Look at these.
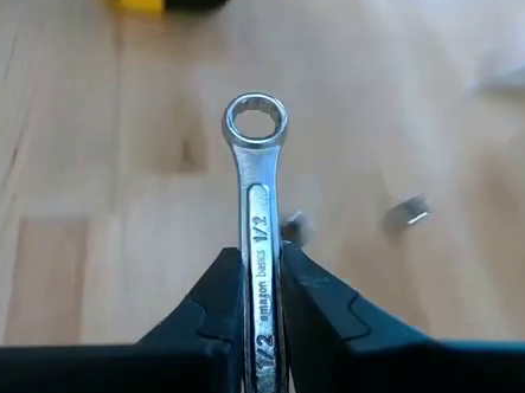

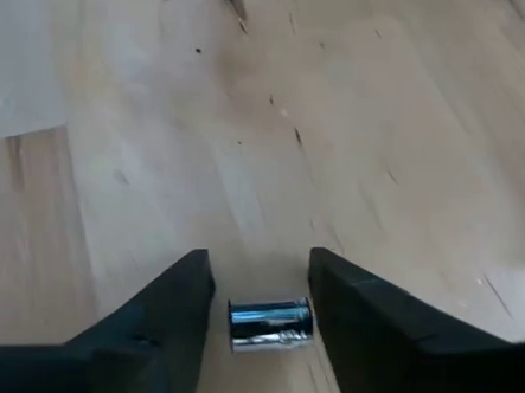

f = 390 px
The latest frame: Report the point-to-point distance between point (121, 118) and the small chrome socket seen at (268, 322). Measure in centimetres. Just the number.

7.1

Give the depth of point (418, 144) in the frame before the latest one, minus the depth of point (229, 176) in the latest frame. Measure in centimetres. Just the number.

11.2

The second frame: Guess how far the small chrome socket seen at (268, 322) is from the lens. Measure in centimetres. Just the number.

9.5

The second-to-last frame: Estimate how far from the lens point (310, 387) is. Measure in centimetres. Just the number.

7.3

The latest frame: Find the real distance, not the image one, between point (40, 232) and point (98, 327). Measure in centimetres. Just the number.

4.8

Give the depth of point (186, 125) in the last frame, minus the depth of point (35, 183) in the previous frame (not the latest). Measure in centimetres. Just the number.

-5.8

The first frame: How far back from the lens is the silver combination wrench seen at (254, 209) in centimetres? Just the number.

9.1

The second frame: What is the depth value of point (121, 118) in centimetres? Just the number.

11.1

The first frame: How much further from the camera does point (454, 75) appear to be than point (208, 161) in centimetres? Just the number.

5.7

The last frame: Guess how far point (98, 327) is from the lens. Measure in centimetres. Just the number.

6.1

